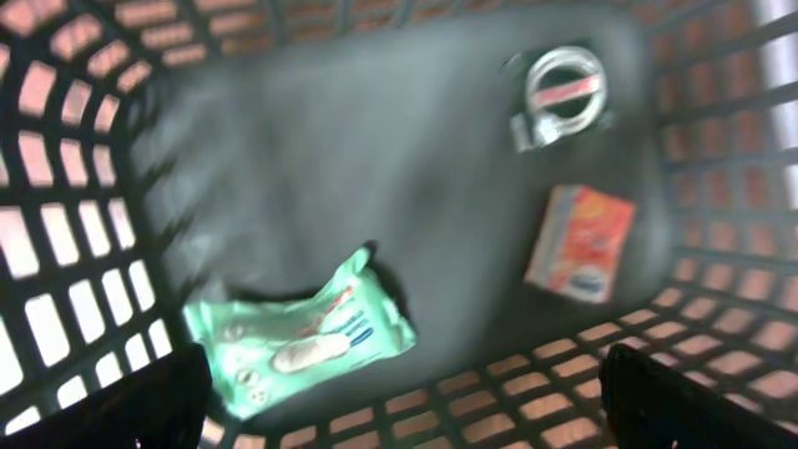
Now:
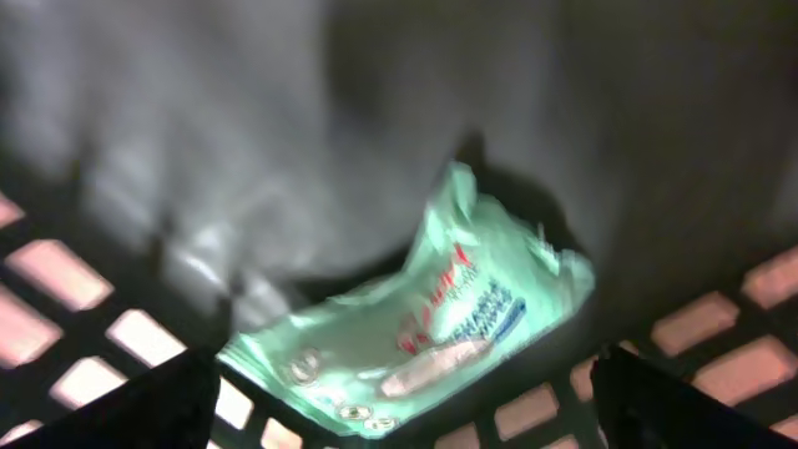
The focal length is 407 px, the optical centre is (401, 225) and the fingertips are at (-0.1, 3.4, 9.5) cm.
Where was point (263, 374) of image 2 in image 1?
[203, 331]
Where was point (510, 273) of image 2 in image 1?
[371, 311]
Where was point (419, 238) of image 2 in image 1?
[327, 283]
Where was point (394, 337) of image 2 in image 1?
[294, 329]
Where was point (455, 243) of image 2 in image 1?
[347, 285]
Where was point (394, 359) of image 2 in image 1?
[293, 338]
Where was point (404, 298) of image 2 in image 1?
[307, 313]
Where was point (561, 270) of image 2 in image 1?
[397, 324]
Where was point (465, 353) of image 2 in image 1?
[333, 348]
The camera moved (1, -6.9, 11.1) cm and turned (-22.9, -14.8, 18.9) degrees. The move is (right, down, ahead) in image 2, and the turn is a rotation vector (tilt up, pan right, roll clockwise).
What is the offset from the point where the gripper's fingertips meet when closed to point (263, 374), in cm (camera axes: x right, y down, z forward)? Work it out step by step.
Same point in image 1: (203, 331)
Lens distortion: small
With the camera's turn undone = (203, 331) rotated by (22.9, 14.8, -18.9) degrees = (339, 201)
Disparity in y = 201 - 374 = -173 px
Pixels from centre = 201 - 225 = -24 px
Depth = (focal length × move down - pixels from centre × move ahead) / disparity = (407 × (-6.9) - (-24) × 11.1) / (-173) = (-2808.3 - (-266.4)) / (-173) = -2541.9 / (-173) = 14.7 cm
Right of the camera = (x - centre x) × depth / focal length = (263 - 401) × 14.7 / 407 = -5.0 cm
Down from the camera = (y - centre y) × depth / focal length = (374 - 225) × 14.7 / 407 = 5.4 cm
From the fingertips = (right, down, depth) - fingertips = (-5.0, 5.4, 14.7) - (-0.1, 3.4, 9.5) = (-4.9, 2.0, 5.2) cm
Would the fingertips close on that exact spot? no
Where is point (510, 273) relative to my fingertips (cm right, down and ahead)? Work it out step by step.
Same point in image 1: (371, 311)
Lens distortion: small
With the camera's turn undone = (371, 311) rotated by (22.9, 14.8, -18.9) degrees = (479, 136)
Disparity in y = 136 - 273 = -137 px
Pixels from centre = 136 - 225 = -89 px
Depth = (focal length × move down - pixels from centre × move ahead) / disparity = (407 × (-6.9) - (-89) × 11.1) / (-137) = (-2808.3 - (-987.9)) / (-137) = -1820.4 / (-137) = 13.3 cm
Right of the camera = (x - centre x) × depth / focal length = (510 - 401) × 13.3 / 407 = 3.6 cm
Down from the camera = (y - centre y) × depth / focal length = (273 - 225) × 13.3 / 407 = 1.6 cm
From the fingertips = (right, down, depth) - fingertips = (3.6, 1.6, 13.3) - (-0.1, 3.4, 9.5) = (3.7, -1.8, 3.8) cm
Would the fingertips close on that exact spot? no
